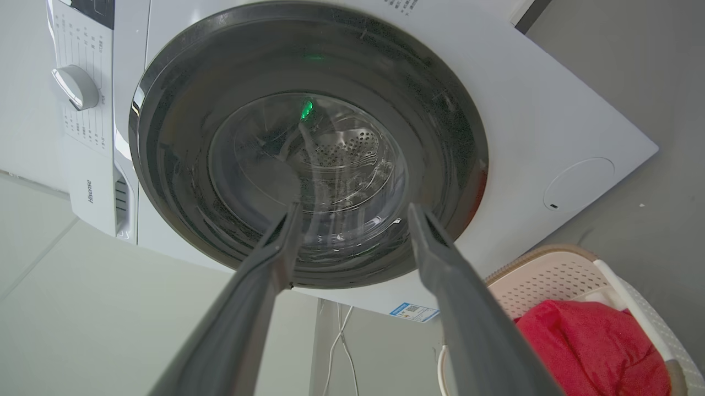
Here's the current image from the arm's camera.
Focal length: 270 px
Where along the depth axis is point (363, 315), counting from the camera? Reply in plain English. The scene depth at point (363, 315) is 117.7 cm.
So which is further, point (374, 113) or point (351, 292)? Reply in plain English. Of point (374, 113) and point (351, 292), the camera is farther from point (351, 292).
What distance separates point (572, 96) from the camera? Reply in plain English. In this image, the depth of point (572, 96) is roughly 36.1 cm.
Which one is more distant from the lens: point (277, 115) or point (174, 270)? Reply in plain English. In this photo, of point (277, 115) and point (174, 270), the more distant one is point (174, 270).
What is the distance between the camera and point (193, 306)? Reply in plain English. Relative to the camera, point (193, 306) sits at a depth of 119.5 cm.
